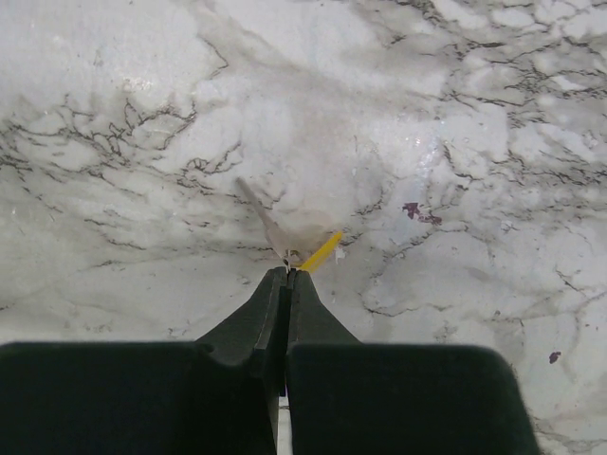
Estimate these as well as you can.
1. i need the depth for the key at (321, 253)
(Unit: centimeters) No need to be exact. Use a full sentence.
The key at (321, 253) sits 19 cm from the camera.
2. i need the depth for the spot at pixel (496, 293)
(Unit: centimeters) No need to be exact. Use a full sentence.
The spot at pixel (496, 293) sits 23 cm from the camera.
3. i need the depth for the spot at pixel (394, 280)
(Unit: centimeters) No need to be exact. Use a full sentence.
The spot at pixel (394, 280) sits 21 cm from the camera.
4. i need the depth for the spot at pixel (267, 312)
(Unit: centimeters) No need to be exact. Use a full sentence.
The spot at pixel (267, 312) sits 10 cm from the camera.
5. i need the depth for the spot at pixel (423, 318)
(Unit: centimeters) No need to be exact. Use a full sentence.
The spot at pixel (423, 318) sits 22 cm from the camera.
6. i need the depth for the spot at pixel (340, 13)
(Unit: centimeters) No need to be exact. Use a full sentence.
The spot at pixel (340, 13) sits 17 cm from the camera.
